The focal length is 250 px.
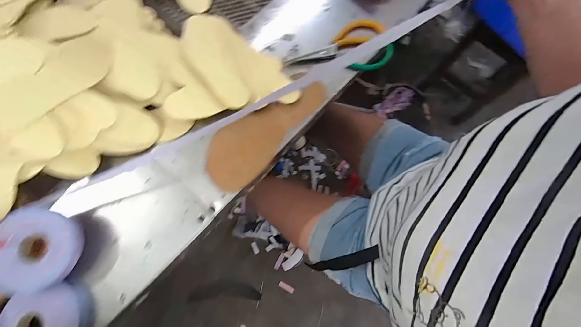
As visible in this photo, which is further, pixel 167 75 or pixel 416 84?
pixel 416 84

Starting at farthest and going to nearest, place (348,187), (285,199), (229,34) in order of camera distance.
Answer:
(348,187) → (285,199) → (229,34)

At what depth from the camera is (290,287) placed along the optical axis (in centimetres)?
101.3

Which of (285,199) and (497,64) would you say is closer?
(285,199)

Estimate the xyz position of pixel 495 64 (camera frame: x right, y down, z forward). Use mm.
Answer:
(1014, -491, 1217)

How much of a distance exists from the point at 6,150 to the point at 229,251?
0.807 metres

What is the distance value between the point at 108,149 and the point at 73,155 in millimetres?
47

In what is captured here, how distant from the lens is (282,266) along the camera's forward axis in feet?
3.400

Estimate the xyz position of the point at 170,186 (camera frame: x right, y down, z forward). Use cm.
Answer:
(-20.3, 3.9, 41.7)

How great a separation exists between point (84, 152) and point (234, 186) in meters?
0.243

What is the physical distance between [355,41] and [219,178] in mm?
351

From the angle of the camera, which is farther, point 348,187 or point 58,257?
point 348,187

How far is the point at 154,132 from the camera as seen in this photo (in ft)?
1.404

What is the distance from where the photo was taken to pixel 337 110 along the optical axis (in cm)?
63.2

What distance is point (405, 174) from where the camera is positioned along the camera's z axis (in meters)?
0.433

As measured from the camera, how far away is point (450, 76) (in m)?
1.069

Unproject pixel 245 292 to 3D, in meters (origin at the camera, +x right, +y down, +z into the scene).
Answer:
(-0.185, 0.531, 1.018)

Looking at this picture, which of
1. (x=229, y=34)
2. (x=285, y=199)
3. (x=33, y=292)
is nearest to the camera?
(x=33, y=292)

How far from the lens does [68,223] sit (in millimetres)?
379

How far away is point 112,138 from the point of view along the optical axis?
0.403 m

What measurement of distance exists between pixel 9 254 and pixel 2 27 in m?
0.325

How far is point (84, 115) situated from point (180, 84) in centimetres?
14.9

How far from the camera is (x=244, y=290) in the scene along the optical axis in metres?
1.021
